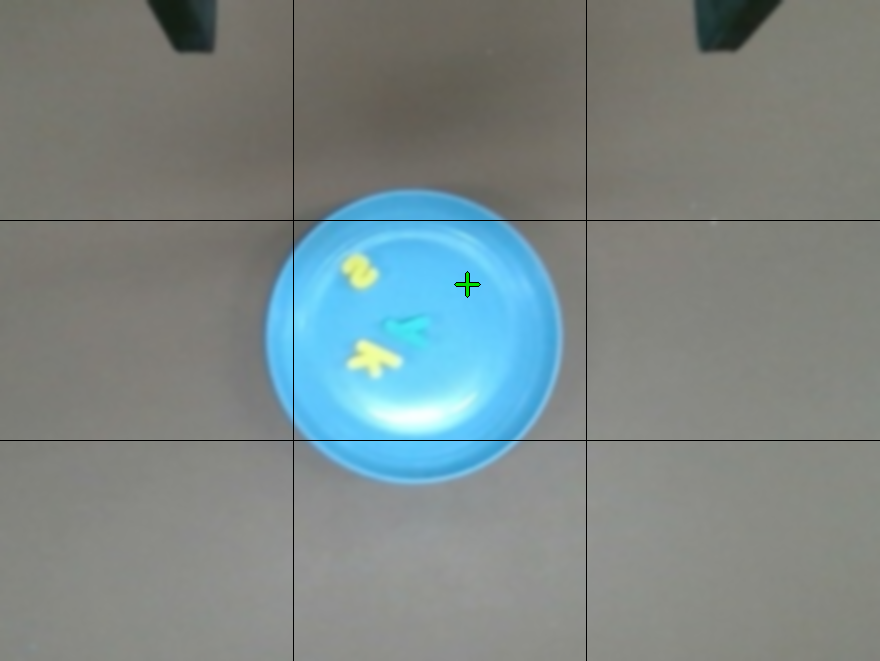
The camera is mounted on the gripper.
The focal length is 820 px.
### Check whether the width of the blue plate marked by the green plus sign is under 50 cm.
Yes.

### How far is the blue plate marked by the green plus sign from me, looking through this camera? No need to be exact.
Around 56 cm.

